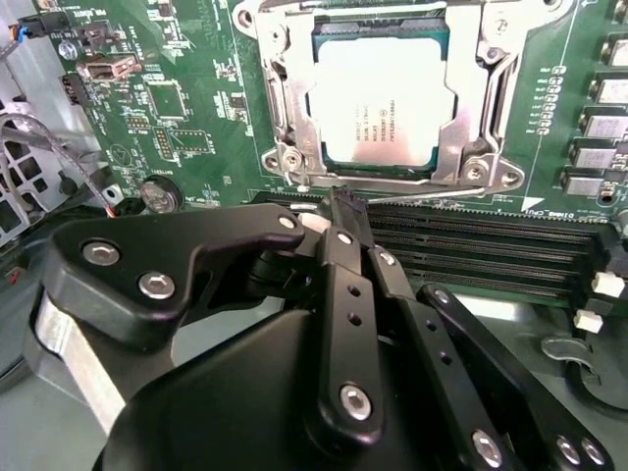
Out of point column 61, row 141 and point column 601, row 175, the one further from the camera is point column 61, row 141.
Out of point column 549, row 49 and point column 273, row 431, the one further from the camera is point column 549, row 49.
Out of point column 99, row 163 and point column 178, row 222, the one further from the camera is point column 99, row 163.
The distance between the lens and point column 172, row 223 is 9.1 cm.
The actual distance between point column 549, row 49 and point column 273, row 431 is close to 12.4 cm.
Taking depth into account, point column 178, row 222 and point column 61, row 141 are 18.4 cm apart.
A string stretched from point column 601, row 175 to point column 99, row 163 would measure 24.5 cm.
